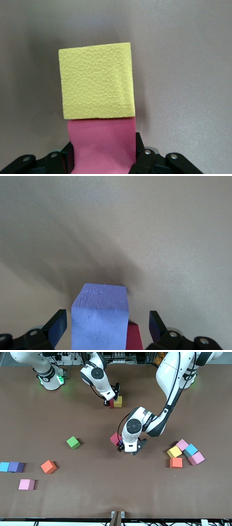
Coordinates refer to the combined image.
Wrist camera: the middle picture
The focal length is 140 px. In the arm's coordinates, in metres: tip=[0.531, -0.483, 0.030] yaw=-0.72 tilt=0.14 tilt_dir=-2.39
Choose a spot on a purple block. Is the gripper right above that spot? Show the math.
Purple block: pixel (102, 317)
Where the gripper would land: (108, 317)
Error right in the picture ~ -0.004 m
Error up in the picture ~ 0.015 m
Picture right, in the arm's axes = (cos(yaw), sin(yaw)) = (cos(-0.72), sin(-0.72)) = (0.752, -0.659)
Picture up, in the arm's axes = (-sin(yaw), cos(yaw)) = (0.659, 0.752)
Move = error right * picture right + error up * picture up = -0.004 * (0.752, -0.659) + 0.015 * (0.659, 0.752) = (0.007, 0.014) m
New position = tip + move = (0.531, -0.483) + (0.007, 0.014) = (0.538, -0.469) m
Length of the move = sqrt(0.007**2 + 0.014**2) = 0.016 m
Lined up (within 0.02 m)? 0.016 < 0.02, so yes
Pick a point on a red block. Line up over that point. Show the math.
Red block: pixel (134, 337)
Where the gripper would land: (108, 317)
Error right in the picture ~ 0.033 m
Error up in the picture ~ -0.036 m
Picture right, in the arm's axes = (cos(yaw), sin(yaw)) = (cos(-0.72), sin(-0.72)) = (0.752, -0.659)
Picture up, in the arm's axes = (-sin(yaw), cos(yaw)) = (0.659, 0.752)
Move = error right * picture right + error up * picture up = 0.033 * (0.752, -0.659) + (-0.036) * (0.659, 0.752) = (0.001, -0.049) m
New position = tip + move = (0.531, -0.483) + (0.001, -0.049) = (0.532, -0.532) m
Length of the move = sqrt(0.001**2 + (-0.049)**2) = 0.049 m
Lined up before the move (within 0.02 m)? 0.049 >= 0.02, so no
